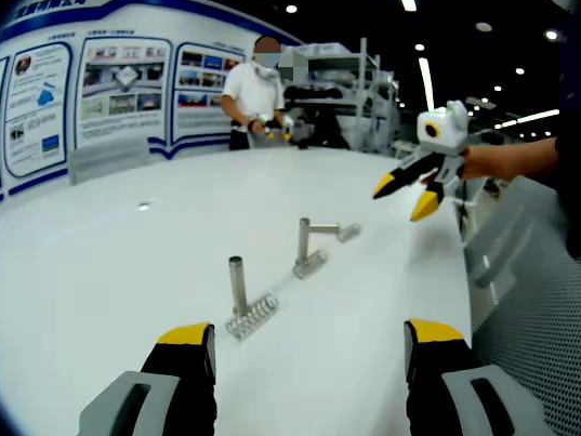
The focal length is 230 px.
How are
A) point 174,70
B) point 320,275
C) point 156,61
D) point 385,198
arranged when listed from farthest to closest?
point 174,70 > point 156,61 > point 385,198 > point 320,275

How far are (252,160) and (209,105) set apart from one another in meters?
1.694

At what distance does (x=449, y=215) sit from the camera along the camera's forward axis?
47.1 cm

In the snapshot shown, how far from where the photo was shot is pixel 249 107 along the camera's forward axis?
4.438 ft

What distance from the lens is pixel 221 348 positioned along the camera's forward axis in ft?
0.517

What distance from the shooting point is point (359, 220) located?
41.6 centimetres

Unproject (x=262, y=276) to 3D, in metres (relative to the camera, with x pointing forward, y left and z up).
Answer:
(0.253, 0.032, -0.066)

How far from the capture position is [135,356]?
131 mm

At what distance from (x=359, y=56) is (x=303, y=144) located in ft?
4.117

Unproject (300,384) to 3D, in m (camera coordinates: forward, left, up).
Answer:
(0.133, -0.005, -0.119)

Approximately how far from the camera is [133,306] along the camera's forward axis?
181mm

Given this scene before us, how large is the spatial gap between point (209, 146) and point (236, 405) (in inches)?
101.42

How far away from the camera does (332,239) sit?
342mm

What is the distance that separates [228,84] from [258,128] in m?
0.375

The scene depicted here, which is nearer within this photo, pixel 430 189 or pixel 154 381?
pixel 154 381

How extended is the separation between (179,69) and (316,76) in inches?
73.94

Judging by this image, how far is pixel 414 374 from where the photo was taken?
6.7 cm

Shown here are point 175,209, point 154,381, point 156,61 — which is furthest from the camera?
point 156,61

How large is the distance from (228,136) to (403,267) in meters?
2.615

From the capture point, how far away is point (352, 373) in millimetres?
140

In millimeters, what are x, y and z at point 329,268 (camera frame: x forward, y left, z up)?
(271, -47, -62)

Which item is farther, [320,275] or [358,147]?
[358,147]

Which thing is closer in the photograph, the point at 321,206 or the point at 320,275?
the point at 320,275
